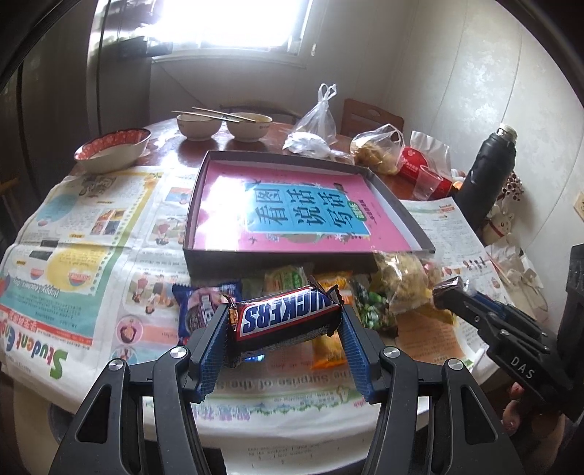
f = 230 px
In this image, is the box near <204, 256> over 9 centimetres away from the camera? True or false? True
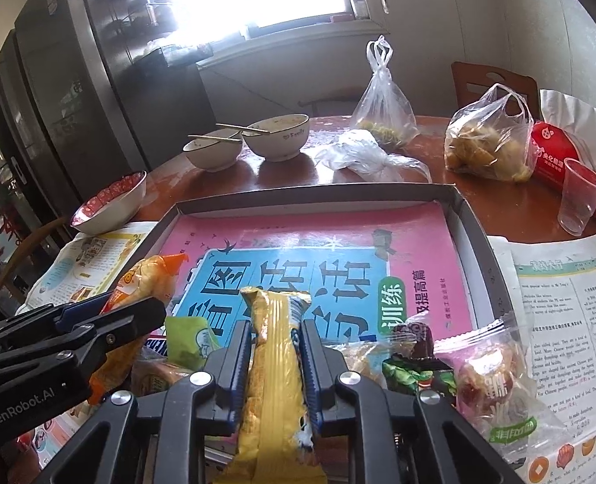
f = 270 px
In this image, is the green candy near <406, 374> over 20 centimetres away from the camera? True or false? False
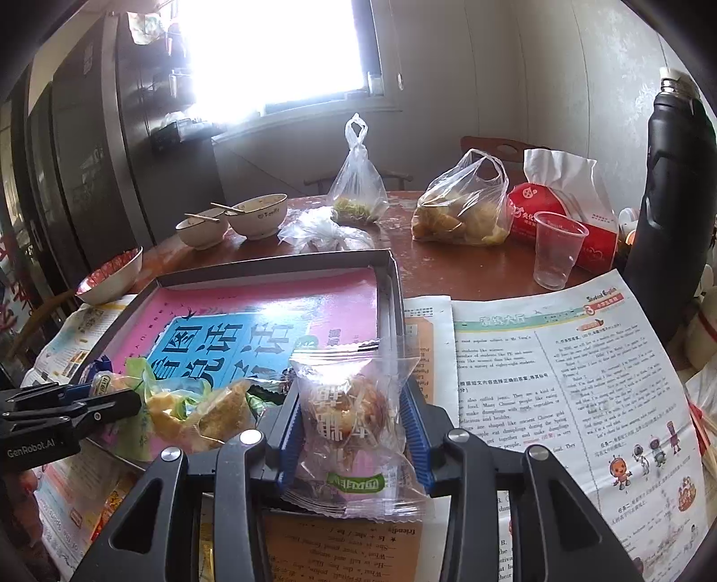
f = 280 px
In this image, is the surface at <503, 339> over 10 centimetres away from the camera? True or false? True
